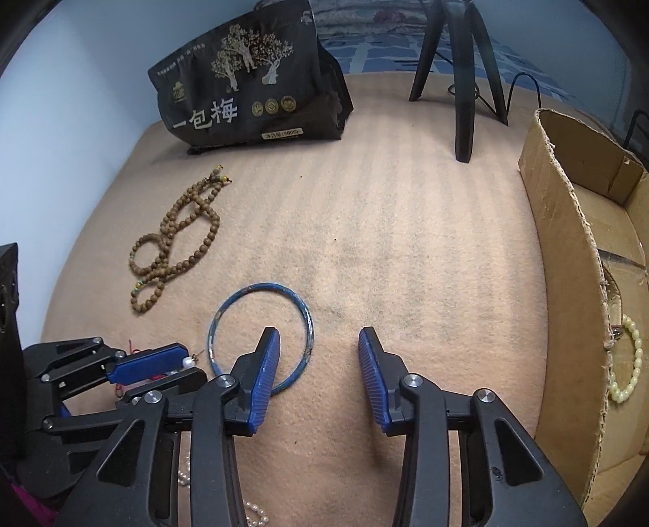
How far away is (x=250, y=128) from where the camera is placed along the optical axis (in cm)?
22.9

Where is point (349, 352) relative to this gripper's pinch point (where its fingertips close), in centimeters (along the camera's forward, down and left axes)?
(-0.4, 0.7, -1.5)

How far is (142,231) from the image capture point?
23.3 centimetres

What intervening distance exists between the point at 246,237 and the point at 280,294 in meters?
0.059

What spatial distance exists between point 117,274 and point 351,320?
10.00 inches

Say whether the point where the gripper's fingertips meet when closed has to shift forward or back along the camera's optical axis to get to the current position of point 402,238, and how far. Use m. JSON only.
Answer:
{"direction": "forward", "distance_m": 0.021}

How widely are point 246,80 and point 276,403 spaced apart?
272 mm

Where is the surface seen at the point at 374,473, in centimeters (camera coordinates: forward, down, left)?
(9.0, 10.0, -2.7)

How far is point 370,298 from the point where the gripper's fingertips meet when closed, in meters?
0.035

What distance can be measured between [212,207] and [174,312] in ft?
0.337

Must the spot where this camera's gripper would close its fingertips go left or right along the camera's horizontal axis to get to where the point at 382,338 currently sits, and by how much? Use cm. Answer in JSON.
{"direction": "right", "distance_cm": 3.2}

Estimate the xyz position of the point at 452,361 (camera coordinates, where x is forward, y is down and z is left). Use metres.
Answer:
(0.108, 0.047, -0.068)

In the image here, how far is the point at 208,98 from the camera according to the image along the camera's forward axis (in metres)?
0.213

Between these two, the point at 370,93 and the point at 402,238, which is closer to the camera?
the point at 402,238

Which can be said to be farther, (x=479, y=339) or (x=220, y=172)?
(x=220, y=172)

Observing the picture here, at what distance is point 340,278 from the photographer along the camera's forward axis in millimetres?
147

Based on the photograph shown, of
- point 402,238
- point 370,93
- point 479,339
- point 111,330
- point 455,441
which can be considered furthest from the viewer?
point 370,93

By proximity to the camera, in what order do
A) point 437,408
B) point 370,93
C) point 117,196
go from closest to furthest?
point 437,408 < point 370,93 < point 117,196

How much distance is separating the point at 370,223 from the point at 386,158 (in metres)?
0.073

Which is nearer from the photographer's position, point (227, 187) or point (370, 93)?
point (227, 187)

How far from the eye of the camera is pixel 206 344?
147 mm

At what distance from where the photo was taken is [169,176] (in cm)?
27.9

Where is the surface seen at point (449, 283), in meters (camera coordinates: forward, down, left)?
(0.128, 0.008, -0.074)

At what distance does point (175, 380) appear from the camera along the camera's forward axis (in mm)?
112

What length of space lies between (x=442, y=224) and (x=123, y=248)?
32.6 cm

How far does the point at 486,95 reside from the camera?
0.222 meters

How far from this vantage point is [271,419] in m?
0.115
